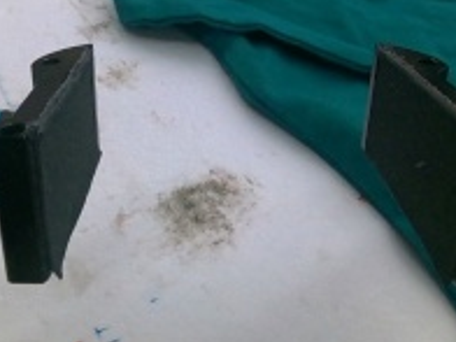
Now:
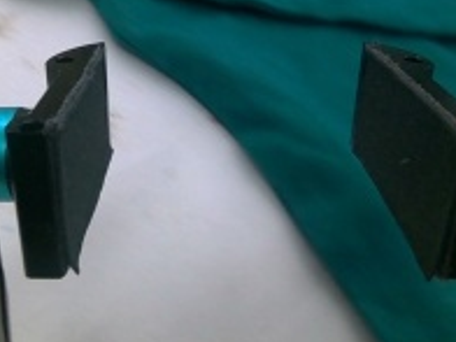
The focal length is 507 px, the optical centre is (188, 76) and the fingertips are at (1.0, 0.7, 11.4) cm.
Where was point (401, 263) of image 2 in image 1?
out of view
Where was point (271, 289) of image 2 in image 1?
out of view
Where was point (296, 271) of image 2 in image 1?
out of view
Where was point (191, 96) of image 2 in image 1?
[339, 174]
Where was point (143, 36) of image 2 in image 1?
[282, 100]
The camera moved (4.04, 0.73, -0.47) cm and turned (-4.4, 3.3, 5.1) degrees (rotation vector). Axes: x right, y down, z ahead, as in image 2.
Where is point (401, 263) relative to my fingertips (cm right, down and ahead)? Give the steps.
Same point in image 1: out of view, so can't triangulate
Depth by eye ~ 13.1 cm
Right of the camera = (x - centre x) * depth / focal length = (401 - 188) * 13.1 / 507 = 5.5 cm
Down from the camera = (y - centre y) * depth / focal length = (263 - 76) * 13.1 / 507 = 4.8 cm
Offset = (right, down, depth) - fingertips = (5.5, 4.8, 13.1) - (1.0, 0.7, 11.4) = (4.5, 4.1, 1.7) cm
Would closing now pinch that exact spot? no
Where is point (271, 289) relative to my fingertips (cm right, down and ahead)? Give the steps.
Same point in image 1: out of view, so can't triangulate
Depth by eye ~ 13.2 cm
Right of the camera = (x - centre x) * depth / focal length = (271 - 188) * 13.2 / 507 = 2.2 cm
Down from the camera = (y - centre y) * depth / focal length = (289 - 76) * 13.2 / 507 = 5.5 cm
Offset = (right, down, depth) - fingertips = (2.2, 5.5, 13.2) - (1.0, 0.7, 11.4) = (1.2, 4.8, 1.8) cm
Would closing now pinch that exact spot? no
